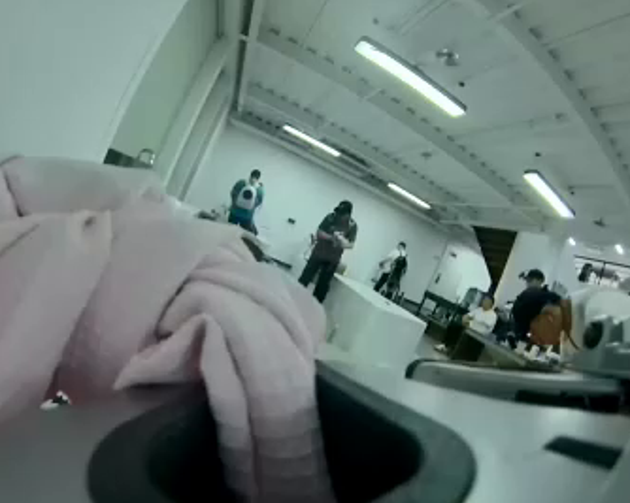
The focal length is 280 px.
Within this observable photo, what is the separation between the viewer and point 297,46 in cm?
287.9

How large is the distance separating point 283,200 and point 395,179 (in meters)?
2.116

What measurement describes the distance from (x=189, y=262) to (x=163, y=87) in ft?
7.905

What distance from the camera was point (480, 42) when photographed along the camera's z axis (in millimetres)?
1876

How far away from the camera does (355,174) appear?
5.100 meters

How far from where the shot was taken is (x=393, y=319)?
119.48 inches

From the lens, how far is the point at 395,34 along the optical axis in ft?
7.225

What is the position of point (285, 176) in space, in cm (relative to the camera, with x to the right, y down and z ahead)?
(-51.0, -134.8, 492.0)

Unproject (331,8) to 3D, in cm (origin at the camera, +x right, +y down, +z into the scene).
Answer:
(21.1, -225.8, 212.3)

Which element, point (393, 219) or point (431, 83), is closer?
point (431, 83)

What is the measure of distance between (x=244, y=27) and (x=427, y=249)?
4.828 metres

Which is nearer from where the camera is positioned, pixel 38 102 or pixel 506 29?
pixel 38 102

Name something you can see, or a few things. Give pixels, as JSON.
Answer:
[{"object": "cloth", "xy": [38, 291]}]

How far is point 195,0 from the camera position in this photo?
1.479 m

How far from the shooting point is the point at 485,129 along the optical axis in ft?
10.292

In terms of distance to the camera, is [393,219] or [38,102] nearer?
[38,102]

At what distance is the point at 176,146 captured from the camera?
8.598 ft

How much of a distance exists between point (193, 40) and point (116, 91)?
1492 millimetres
